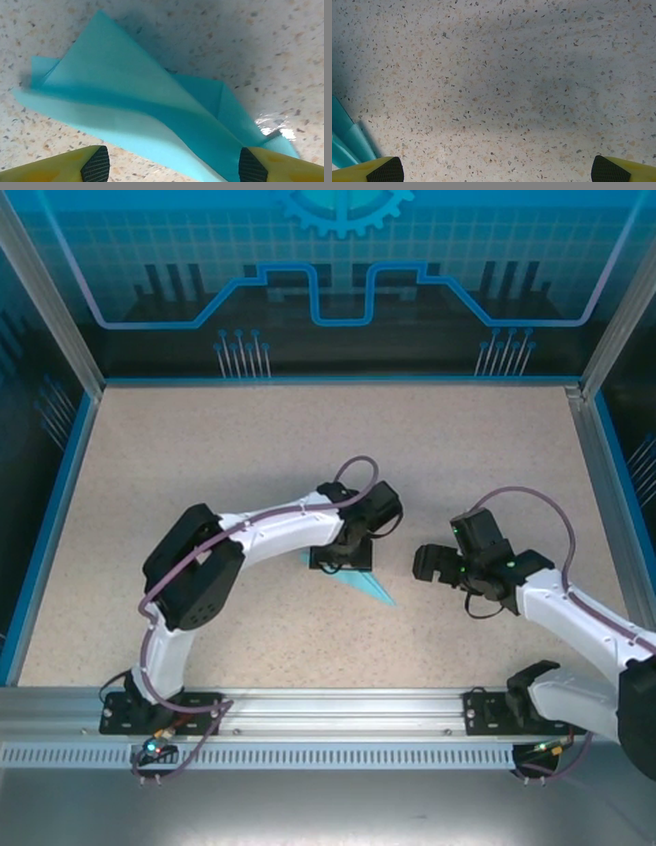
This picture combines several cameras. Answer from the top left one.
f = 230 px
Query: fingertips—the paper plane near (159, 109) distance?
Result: approx 0.026 m
